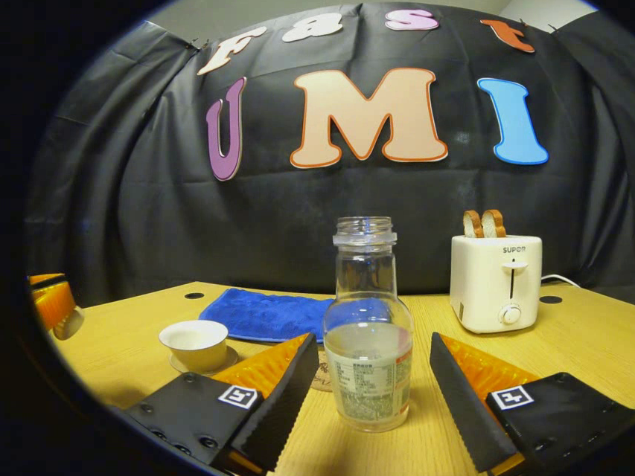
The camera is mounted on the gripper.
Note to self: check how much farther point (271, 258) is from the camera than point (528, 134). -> roughly 30.0 cm
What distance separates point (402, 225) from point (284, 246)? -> roughly 30.1 cm
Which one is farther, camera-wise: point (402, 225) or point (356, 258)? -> point (402, 225)
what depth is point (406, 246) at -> roughly 49.5 cm
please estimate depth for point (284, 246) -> roughly 61.3 cm
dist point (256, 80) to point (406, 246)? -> roughly 75.2 cm
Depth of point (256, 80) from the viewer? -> roughly 60.7 cm
